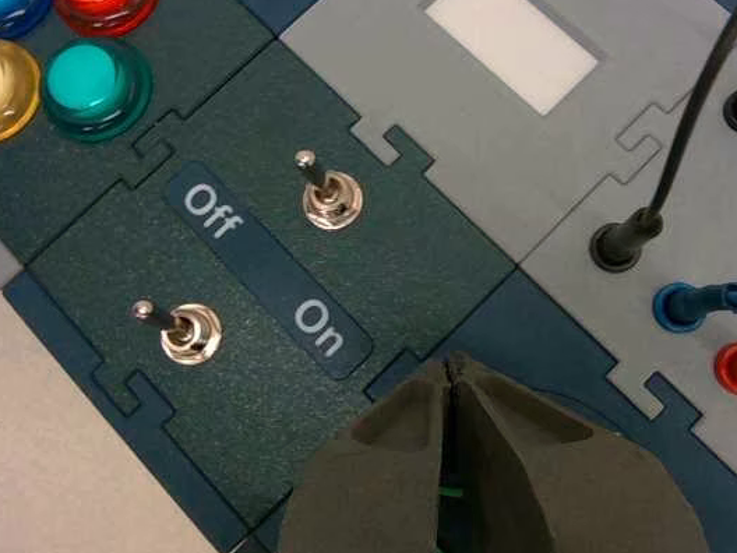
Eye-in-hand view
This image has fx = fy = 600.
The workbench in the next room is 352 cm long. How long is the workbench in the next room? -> 352 cm
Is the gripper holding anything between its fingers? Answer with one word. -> No
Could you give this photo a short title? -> Gripper above a control panel
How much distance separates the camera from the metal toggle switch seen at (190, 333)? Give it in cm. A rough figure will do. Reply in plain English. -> The scene depth at the metal toggle switch seen at (190, 333) is 16cm.
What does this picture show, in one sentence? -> A dark gripper is over a panel of interlocking green, grey and blue tiles with two metal toggle switches, some colourful domed buttons and a few plugs and sockets.
